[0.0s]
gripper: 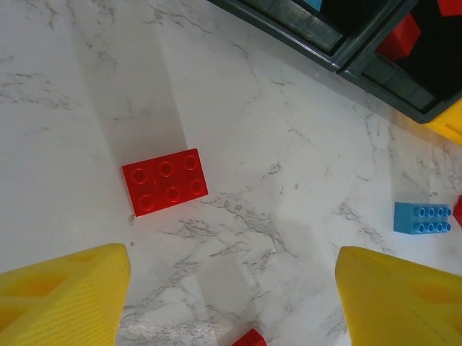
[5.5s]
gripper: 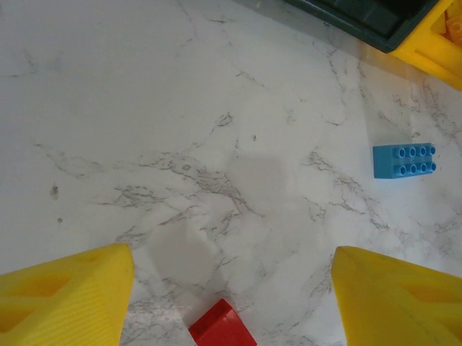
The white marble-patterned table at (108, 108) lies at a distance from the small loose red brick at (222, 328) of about 15.8 cm.
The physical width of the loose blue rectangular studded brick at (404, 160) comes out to 3.1 cm.
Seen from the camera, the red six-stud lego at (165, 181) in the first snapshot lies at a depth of 17.2 cm.
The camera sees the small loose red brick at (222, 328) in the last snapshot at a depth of 18.5 cm.
